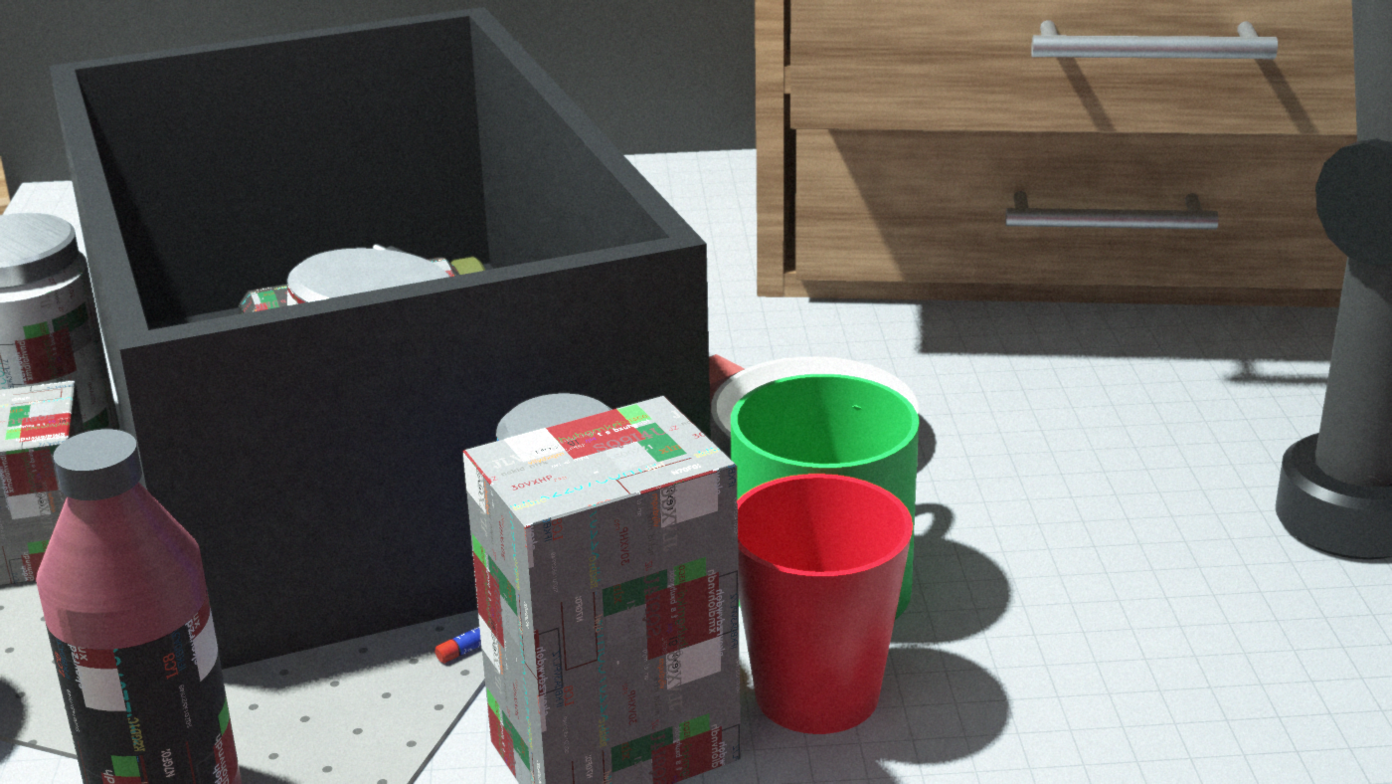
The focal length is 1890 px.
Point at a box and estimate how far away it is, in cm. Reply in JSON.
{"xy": [609, 598], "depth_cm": 73.4}
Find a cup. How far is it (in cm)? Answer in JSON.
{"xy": [819, 615], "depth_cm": 78.0}
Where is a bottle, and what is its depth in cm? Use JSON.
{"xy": [131, 627], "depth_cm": 70.9}
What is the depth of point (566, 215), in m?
1.03
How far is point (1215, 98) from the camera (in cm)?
100.1
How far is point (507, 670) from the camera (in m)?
0.77
